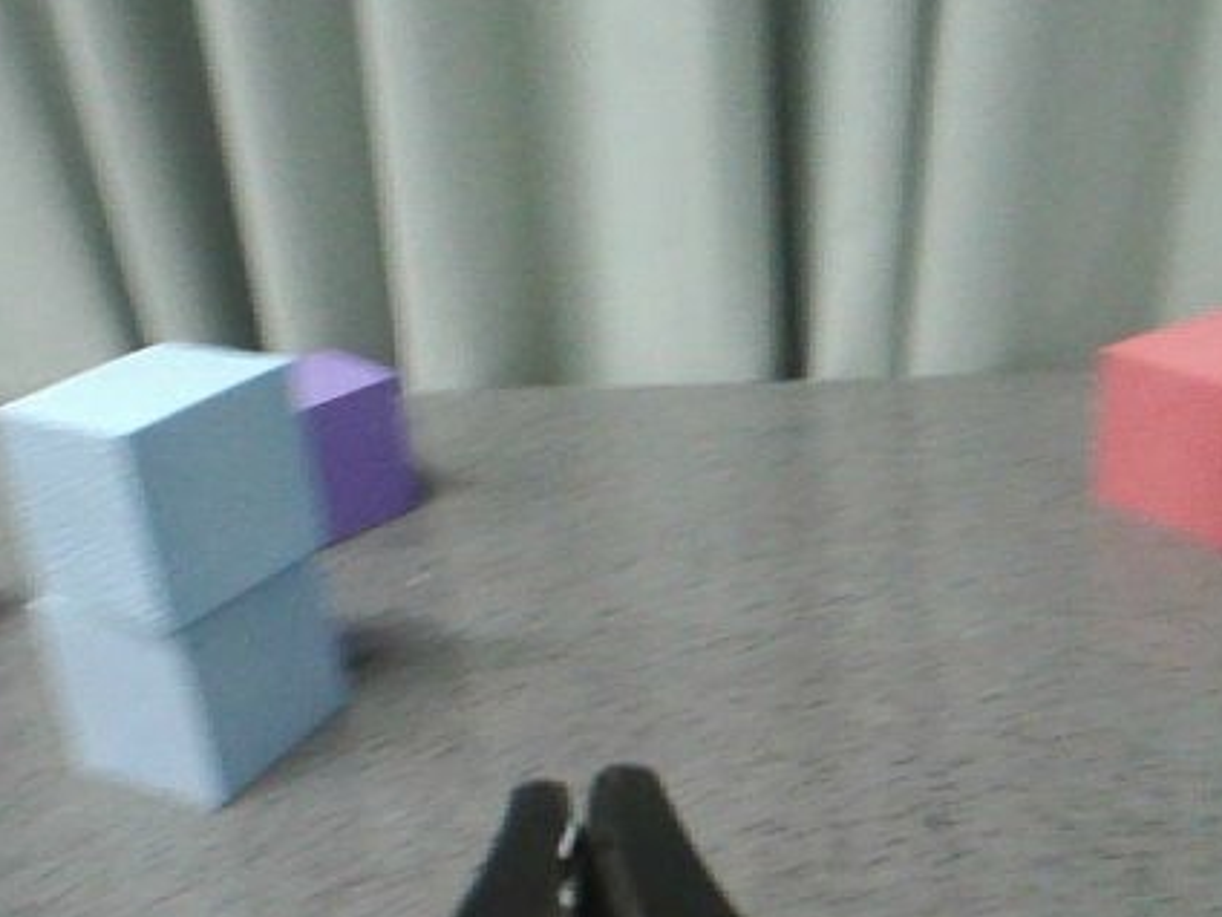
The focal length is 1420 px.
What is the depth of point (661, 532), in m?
0.55
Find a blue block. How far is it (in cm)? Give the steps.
Position in the image: (159, 471)
Edges: (21, 529), (304, 447)
Span in pixels = √((304 - 21)² + (529 - 447)²) = 295 px
Actual span ≈ 8.4 cm
Depth = focal length × actual span / span in pixels = 1420 × 8.4 / 295 = 40.4 cm
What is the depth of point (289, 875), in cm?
39.0
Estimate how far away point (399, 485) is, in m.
0.59
